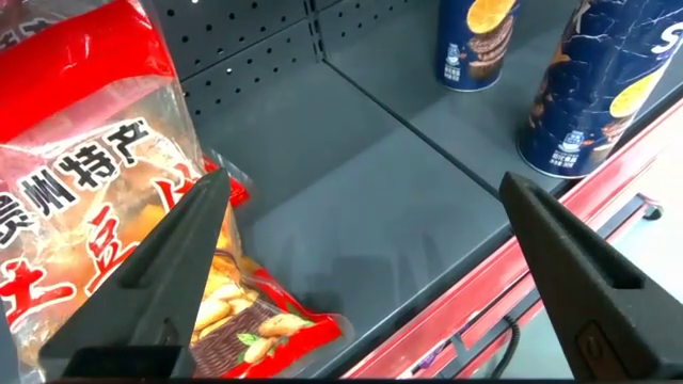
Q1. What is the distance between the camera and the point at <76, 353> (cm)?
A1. approx. 6.3 cm

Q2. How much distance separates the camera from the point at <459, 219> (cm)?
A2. approx. 27.6 cm

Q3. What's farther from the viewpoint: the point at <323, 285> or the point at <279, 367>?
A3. the point at <323, 285>

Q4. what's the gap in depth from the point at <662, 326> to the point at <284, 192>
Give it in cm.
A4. approx. 24.8 cm

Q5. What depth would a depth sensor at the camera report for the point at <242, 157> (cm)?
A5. approx. 35.0 cm

